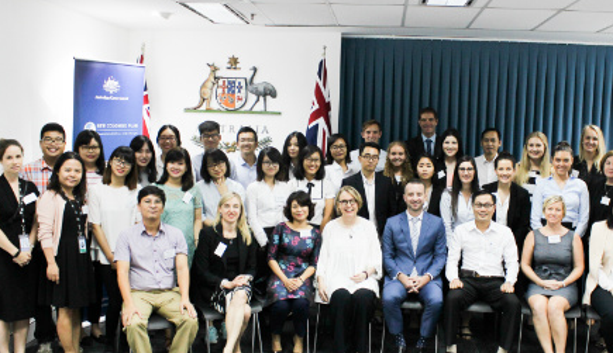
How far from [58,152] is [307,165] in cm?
181

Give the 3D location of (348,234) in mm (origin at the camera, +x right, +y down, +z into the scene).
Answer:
(321, 433, 4503)

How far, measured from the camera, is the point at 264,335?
4842 millimetres

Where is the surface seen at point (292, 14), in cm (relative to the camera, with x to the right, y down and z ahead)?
(-13, -149, 550)

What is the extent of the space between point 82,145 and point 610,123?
5.62m

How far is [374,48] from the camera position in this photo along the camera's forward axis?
678cm

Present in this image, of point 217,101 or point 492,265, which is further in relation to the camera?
point 217,101

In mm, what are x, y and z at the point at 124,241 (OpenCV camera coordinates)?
(-1194, 426, 4066)

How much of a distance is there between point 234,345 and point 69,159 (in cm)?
168

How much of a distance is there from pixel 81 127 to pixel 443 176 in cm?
316

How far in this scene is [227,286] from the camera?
13.8ft

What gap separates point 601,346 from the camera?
15.3 ft

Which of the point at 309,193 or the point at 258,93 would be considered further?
the point at 258,93

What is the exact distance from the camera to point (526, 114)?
6.73 metres

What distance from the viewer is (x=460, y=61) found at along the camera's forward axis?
6710mm

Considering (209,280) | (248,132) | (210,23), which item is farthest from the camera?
(210,23)

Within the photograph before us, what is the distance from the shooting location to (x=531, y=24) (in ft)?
18.2

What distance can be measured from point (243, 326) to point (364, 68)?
142 inches

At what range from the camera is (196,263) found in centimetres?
430

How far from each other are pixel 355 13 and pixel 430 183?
66.4 inches

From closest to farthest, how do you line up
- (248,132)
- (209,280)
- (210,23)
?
(209,280)
(248,132)
(210,23)

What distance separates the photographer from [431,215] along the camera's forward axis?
4.57 metres

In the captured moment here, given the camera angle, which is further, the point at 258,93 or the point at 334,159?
the point at 258,93
